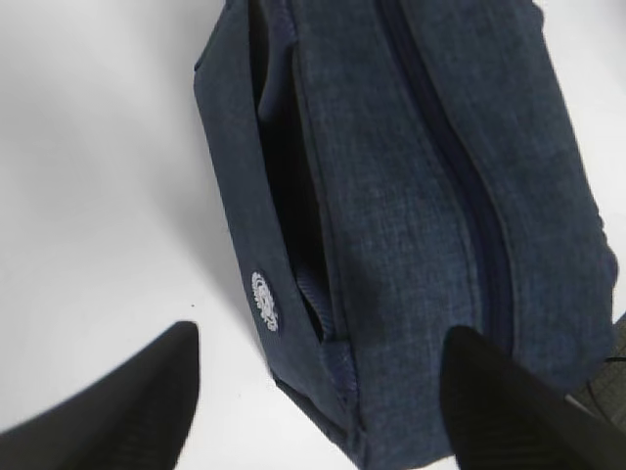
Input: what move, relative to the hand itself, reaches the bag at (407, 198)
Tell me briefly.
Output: Should be 0.02 m right, 0.03 m up and 0.02 m forward.
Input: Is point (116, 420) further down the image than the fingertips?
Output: Yes.
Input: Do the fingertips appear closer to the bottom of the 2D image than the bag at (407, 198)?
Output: Yes.
